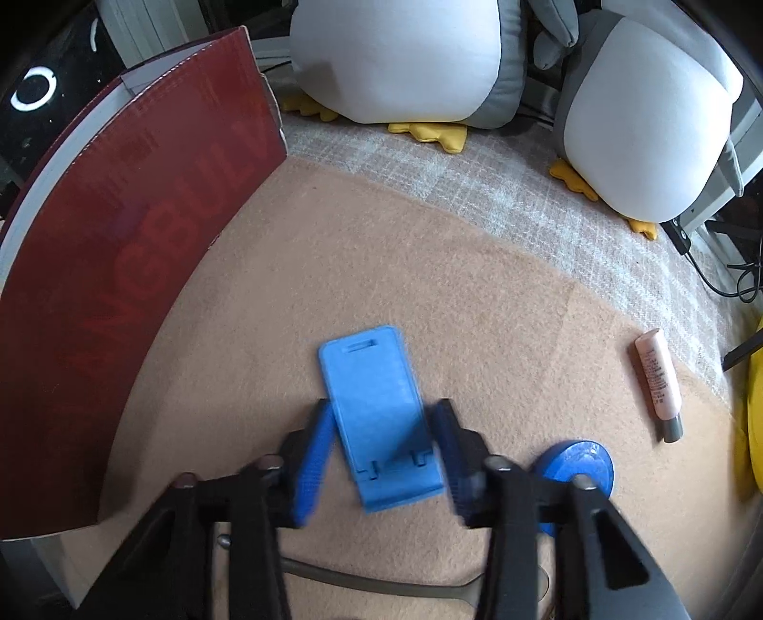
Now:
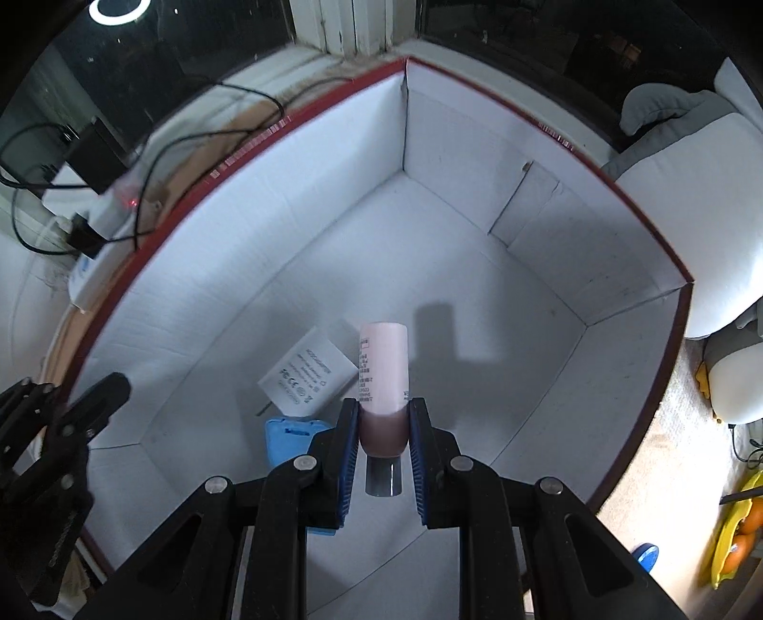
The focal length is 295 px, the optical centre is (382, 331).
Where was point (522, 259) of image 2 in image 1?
hidden
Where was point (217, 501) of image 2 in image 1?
on the gripper
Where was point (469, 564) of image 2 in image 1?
on the gripper
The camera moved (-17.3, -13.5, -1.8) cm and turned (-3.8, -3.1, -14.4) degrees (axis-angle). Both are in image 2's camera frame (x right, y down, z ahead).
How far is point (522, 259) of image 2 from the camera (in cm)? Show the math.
Same point in image 1: hidden, so can't triangulate
Estimated depth: about 18.1 cm
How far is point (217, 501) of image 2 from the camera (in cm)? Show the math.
Same point in image 1: it moves with the camera, so can't triangulate
Estimated depth: about 5.7 cm
